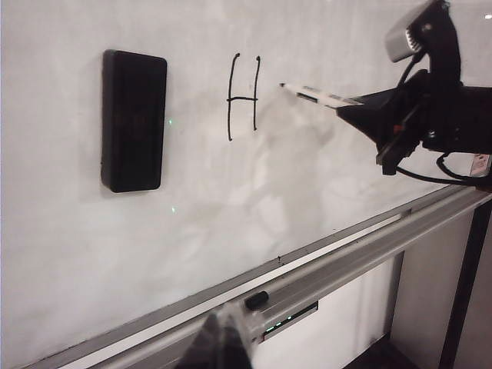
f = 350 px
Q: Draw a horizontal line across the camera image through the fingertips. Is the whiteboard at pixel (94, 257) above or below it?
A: above
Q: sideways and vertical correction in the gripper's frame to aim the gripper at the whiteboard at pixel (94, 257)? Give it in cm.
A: left 15.3 cm, down 15.8 cm
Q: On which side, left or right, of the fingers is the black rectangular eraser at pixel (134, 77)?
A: left
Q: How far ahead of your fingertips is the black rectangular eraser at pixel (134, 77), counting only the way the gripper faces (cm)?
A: approx. 24.7 cm
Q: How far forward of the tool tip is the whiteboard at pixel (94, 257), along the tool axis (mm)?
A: approx. 211 mm
